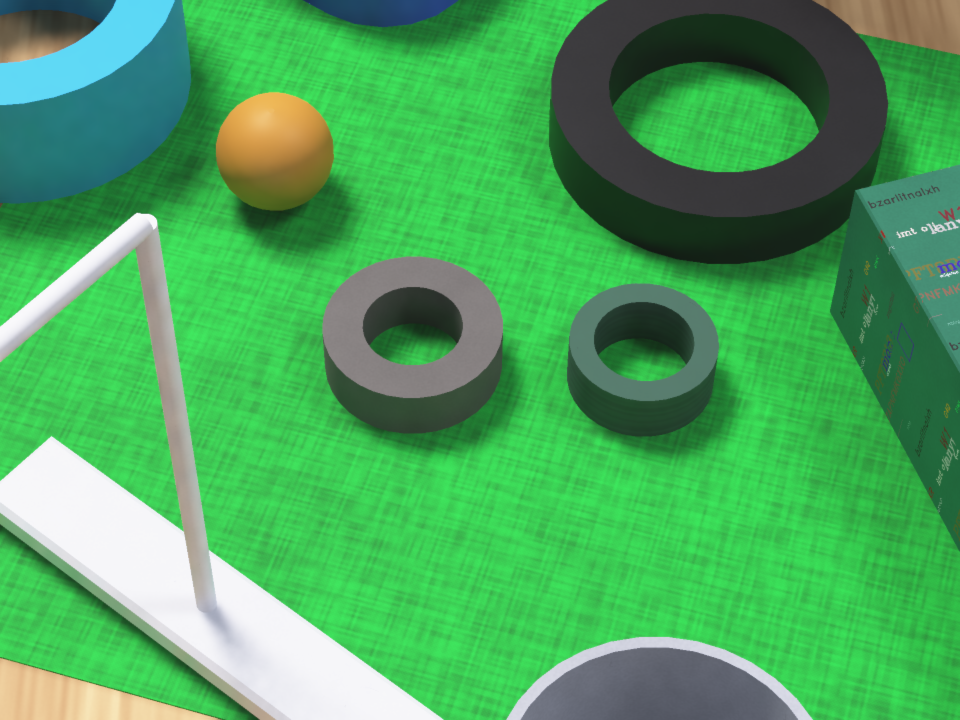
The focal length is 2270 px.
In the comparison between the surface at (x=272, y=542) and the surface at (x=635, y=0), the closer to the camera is the surface at (x=272, y=542).
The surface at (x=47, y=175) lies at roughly 30 in from the camera.
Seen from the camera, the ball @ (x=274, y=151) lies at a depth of 29 in.
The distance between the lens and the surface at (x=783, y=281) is 30 in.
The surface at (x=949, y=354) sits 26 in from the camera.
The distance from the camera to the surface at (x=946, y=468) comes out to 27 in.
